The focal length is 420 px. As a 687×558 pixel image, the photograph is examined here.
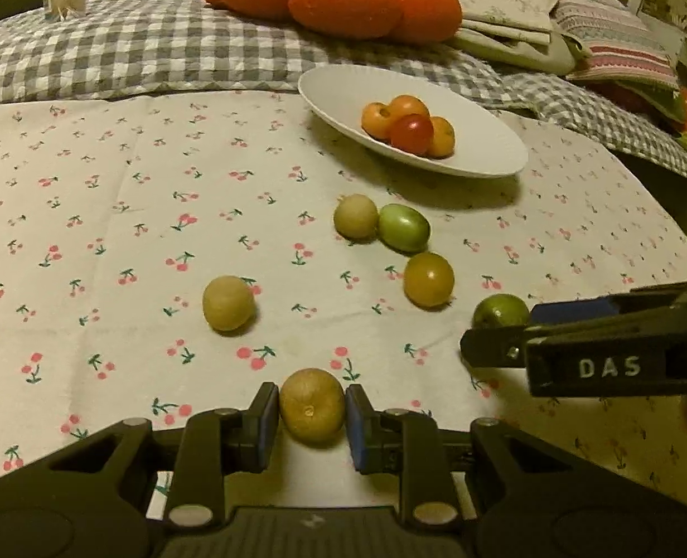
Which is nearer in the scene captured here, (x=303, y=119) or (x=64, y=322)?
(x=64, y=322)

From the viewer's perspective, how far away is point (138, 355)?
0.564 feet

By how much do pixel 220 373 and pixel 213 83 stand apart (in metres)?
0.32

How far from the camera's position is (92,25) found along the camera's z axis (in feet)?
1.14

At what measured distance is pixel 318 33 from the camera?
428 mm

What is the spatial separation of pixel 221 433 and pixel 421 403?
0.365 ft

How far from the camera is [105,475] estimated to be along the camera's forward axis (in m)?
0.06

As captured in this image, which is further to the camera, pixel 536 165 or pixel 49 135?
pixel 536 165

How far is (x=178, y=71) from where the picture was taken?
35.9 cm

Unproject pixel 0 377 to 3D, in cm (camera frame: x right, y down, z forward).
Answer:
(-16.1, 4.5, 14.3)

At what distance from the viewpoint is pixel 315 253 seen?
0.24 meters

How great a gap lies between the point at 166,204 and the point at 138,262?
0.06m

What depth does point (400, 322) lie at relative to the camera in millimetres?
214

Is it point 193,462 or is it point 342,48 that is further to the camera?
point 342,48

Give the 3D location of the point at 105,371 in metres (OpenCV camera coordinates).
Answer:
(-0.106, 0.041, 0.162)

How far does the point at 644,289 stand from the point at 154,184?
317 millimetres

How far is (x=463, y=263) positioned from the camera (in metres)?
0.26
